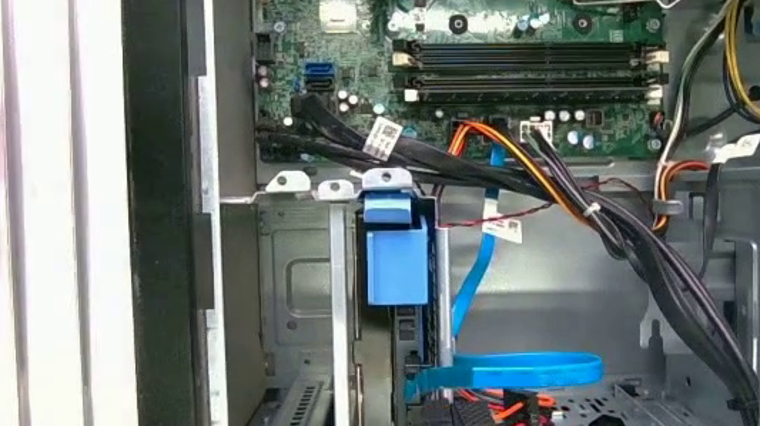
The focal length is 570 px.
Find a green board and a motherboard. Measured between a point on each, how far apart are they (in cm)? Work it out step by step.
Green board: pixel (320, 17), depth ≈ 33.0 cm
Motherboard: pixel (414, 7), depth ≈ 33.3 cm
Difference across the image ≈ 5.5 cm
Depth difference = 33.3 − 33.0 = 0.3 cm
Total distance = √(difference across the image² + depth difference²) = √(5.5² + 0.3²) = 5.5 cm
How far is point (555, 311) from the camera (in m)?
0.361
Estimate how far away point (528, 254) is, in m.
0.359
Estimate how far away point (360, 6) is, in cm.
33.2
